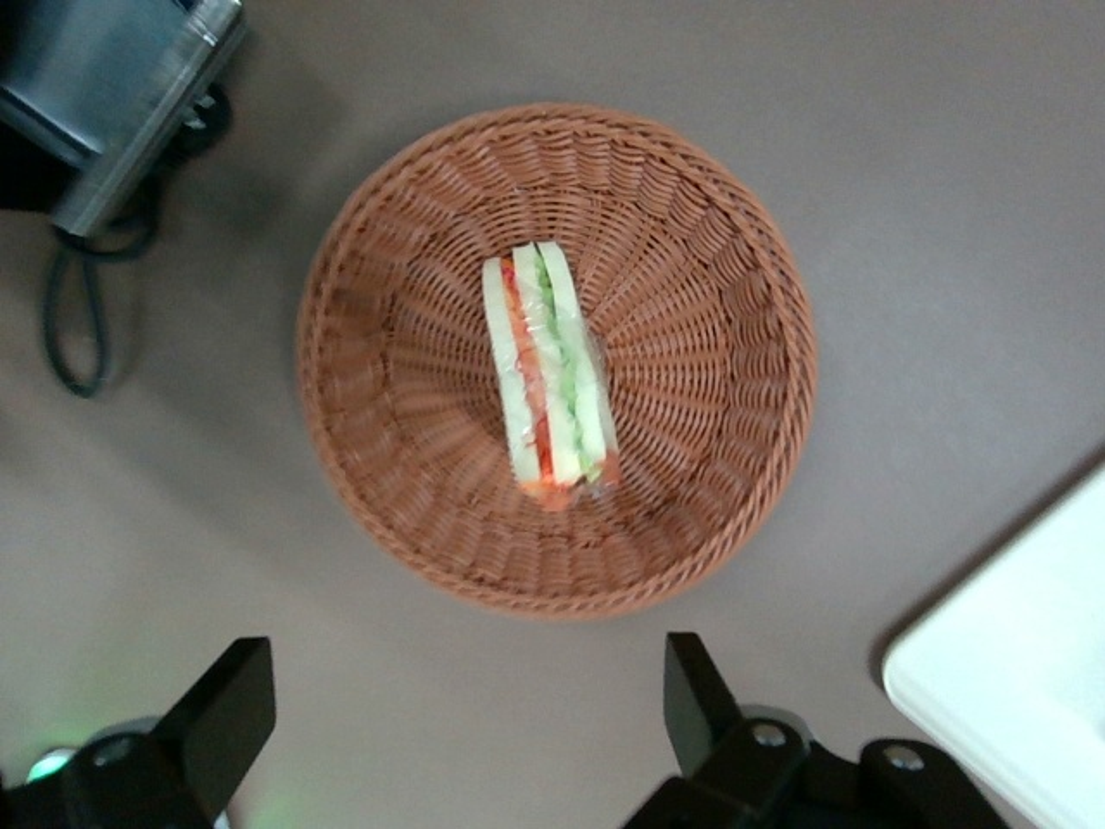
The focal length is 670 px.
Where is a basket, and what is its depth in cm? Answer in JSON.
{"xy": [396, 434], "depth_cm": 43.5}
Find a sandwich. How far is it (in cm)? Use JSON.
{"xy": [548, 386], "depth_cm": 32.8}
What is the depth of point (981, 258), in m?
0.390
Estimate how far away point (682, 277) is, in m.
0.395
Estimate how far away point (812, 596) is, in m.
0.452
